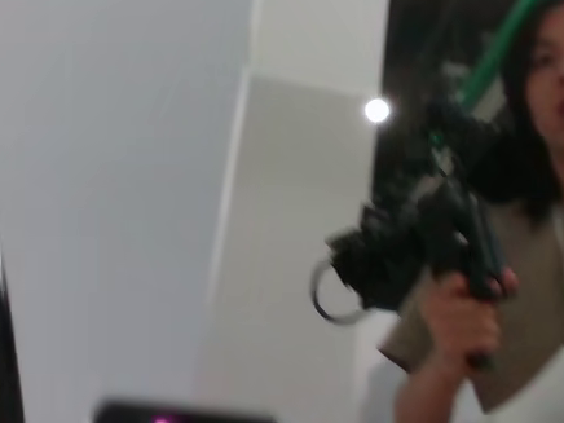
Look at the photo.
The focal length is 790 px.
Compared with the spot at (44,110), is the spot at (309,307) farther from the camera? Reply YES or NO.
YES
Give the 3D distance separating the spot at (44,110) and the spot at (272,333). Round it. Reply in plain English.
Best guess: 104 centimetres.
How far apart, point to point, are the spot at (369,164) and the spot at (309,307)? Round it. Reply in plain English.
Best guess: 38 centimetres.
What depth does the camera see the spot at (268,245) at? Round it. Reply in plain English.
The spot at (268,245) sits about 181 centimetres away.
